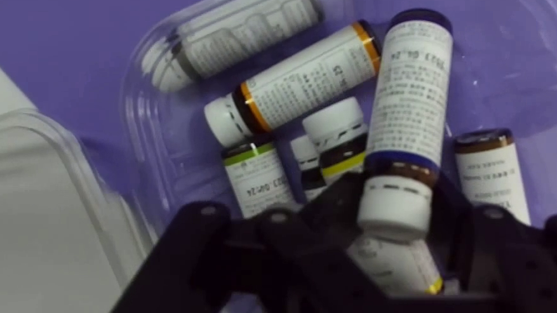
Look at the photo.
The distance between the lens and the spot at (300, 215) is 5 in.
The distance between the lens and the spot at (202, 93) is 8 in.
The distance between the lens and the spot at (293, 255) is 4 in.
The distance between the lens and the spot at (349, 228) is 5 in.
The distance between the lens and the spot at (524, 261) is 4 in.
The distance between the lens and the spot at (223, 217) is 5 in.
